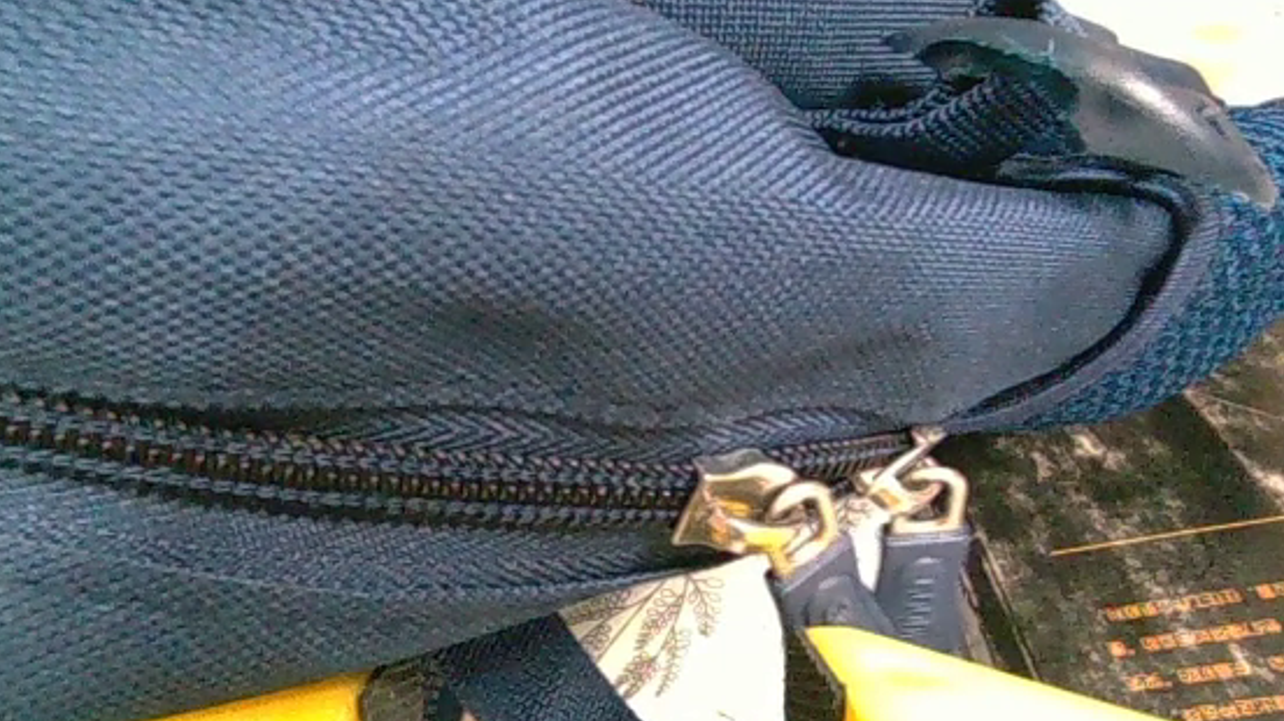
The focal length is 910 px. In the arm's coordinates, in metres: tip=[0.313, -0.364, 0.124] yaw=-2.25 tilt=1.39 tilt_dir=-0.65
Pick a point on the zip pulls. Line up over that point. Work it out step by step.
Zip pulls: pixel (824, 524)
Where the gripper would land: (602, 670)
Error right in the picture ~ 0.023 m
Error up in the picture ~ 0.005 m
Picture right, in the arm's axes = (cos(yaw), sin(yaw)) = (cos(-2.25), sin(-2.25)) = (-0.628, -0.778)
Picture up, in the arm's axes = (-sin(yaw), cos(yaw)) = (0.778, -0.628)
Move = error right * picture right + error up * picture up = 0.023 * (-0.628, -0.778) + 0.005 * (0.778, -0.628) = (-0.011, -0.021) m
Goal = tip + move = (0.313, -0.364) + (-0.011, -0.021) = (0.302, -0.385) m
Distance to move = sqrt((-0.011)**2 + (-0.021)**2) = 0.024 m
Lined up before the move (within 0.02 m)? 0.024 >= 0.02, so no
